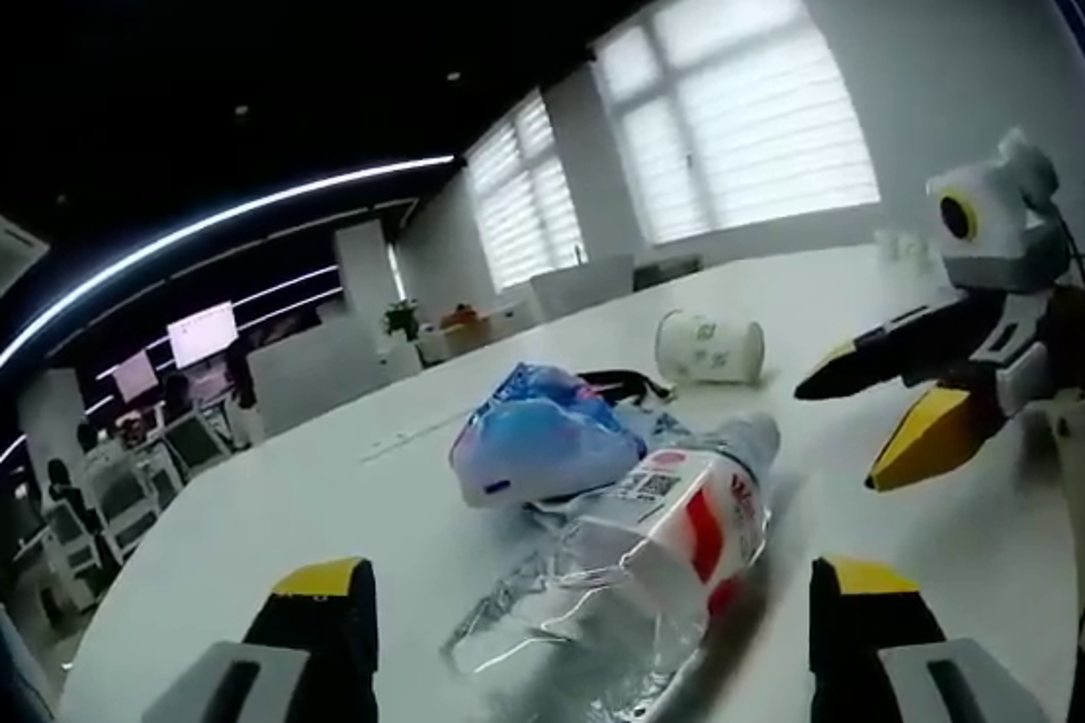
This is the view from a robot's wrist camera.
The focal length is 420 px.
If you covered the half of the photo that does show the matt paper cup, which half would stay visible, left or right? left
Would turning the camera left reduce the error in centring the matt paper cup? no
